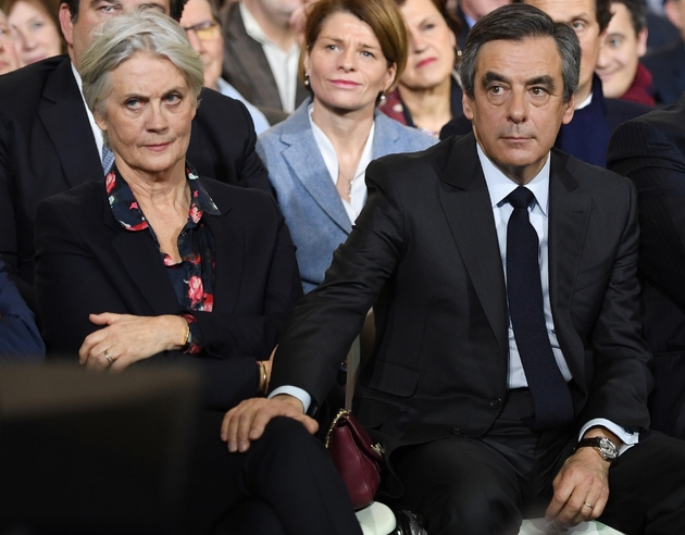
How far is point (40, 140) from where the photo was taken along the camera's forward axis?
5.93 meters

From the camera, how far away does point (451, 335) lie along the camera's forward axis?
485 cm

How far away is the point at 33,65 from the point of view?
637 centimetres

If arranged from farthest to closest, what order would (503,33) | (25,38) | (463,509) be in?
(25,38)
(503,33)
(463,509)

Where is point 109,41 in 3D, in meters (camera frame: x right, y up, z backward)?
(-0.55, 0.53, -5.10)

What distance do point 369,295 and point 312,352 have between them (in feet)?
0.95

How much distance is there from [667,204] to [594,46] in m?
2.44

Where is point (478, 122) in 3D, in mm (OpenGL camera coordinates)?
(322, 342, -5098)

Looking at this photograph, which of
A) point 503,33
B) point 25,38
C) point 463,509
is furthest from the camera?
point 25,38

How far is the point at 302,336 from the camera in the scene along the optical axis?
4.59 meters

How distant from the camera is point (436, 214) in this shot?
4895mm

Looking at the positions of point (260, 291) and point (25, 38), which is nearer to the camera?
point (260, 291)

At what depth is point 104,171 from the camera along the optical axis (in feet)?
19.8

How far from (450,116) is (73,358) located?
4479 mm

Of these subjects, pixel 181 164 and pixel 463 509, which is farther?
pixel 181 164

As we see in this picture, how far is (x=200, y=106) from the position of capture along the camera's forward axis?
6.52m

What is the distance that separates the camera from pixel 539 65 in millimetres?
5023

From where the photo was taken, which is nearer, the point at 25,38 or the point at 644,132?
the point at 644,132

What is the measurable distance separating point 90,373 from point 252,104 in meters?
7.18

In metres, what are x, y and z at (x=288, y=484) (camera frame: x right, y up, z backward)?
(-0.10, -0.40, -4.01)

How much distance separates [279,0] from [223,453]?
238 inches

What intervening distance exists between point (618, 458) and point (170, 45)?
56.7 inches

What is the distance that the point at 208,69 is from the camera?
334 inches
